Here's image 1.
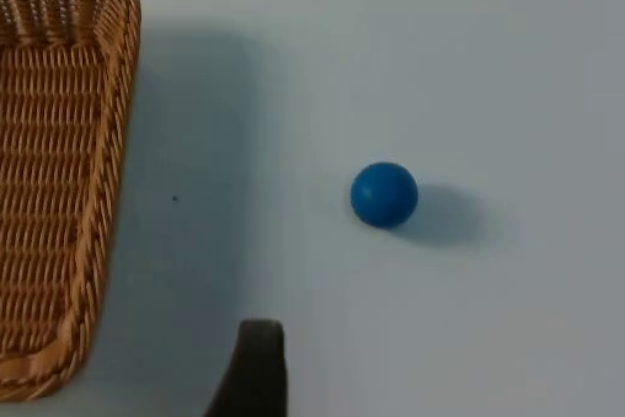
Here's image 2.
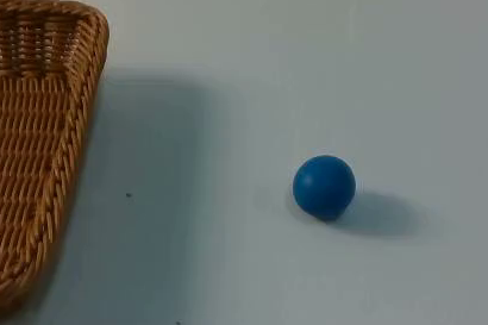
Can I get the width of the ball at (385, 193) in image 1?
4.4 cm
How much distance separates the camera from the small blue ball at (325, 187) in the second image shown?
49.4 cm
